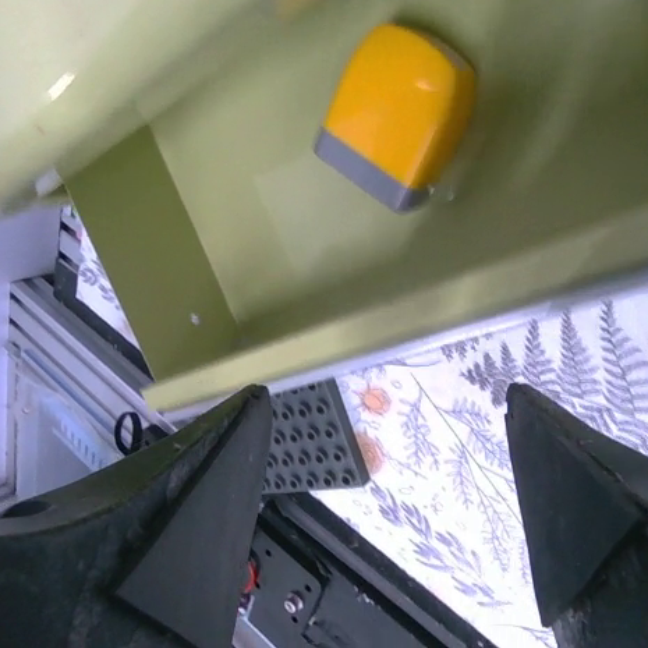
Which way should someone move the drawer at [625, 173] so it appears centred left-to-right in the photo, with the camera unchanged?
A. left
B. right
-> A.
quick one: in the image, would the small yellow block at [399, 114] go down or up to get to the dark grey studded plate at [317, 461]?
A. down
B. up
-> A.
To place the dark grey studded plate at [317, 461] at the drawer at [625, 173], which direction across the image would it travel, left or right?
A. right
B. left
-> A.
I'm curious, is the small yellow block at [399, 114] narrower than 1 in?
A. No
B. Yes
-> A.
Thinking about the small yellow block at [399, 114], would the dark grey studded plate at [317, 461] need to go farther away from the camera or closer to the camera to end up in the same spot?
A. closer
B. farther
-> A.
Which side of the image would the small yellow block at [399, 114] move toward on its way to the drawer at [625, 173], the left or the right?
A. left
B. right
-> B.
Compared with the drawer at [625, 173], is the dark grey studded plate at [317, 461] closer to the camera or farther from it?
A. closer
B. farther
-> B.
In the image, is the dark grey studded plate at [317, 461] down or up with respect to the drawer at [625, 173]?
A. up
B. down
-> B.
